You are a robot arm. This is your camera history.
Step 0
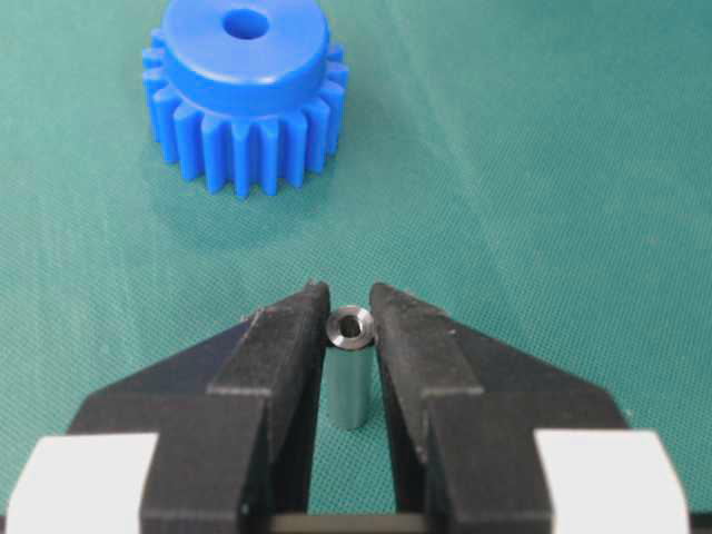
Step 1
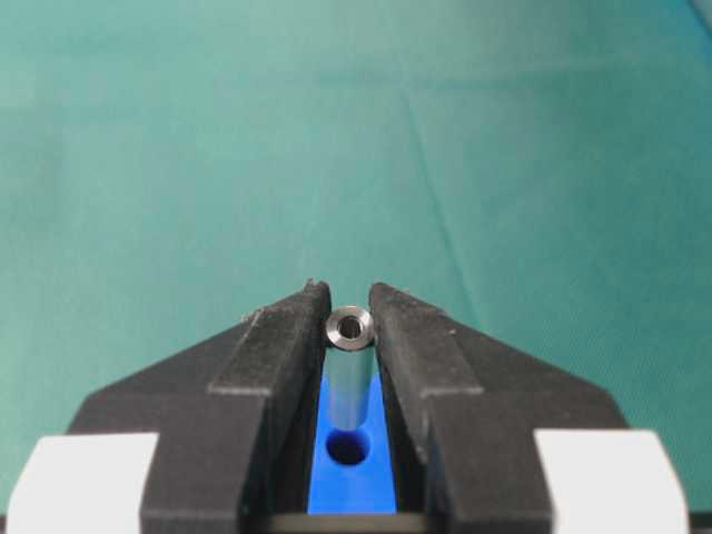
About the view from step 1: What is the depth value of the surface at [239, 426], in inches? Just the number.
3.2
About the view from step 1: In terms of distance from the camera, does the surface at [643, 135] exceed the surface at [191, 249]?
Yes.
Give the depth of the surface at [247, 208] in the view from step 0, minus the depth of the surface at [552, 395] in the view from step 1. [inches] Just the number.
5.9
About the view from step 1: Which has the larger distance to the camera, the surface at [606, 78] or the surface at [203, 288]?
surface at [606, 78]
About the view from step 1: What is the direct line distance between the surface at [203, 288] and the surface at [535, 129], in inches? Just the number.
7.2
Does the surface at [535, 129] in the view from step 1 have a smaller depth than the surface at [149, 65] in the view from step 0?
No.
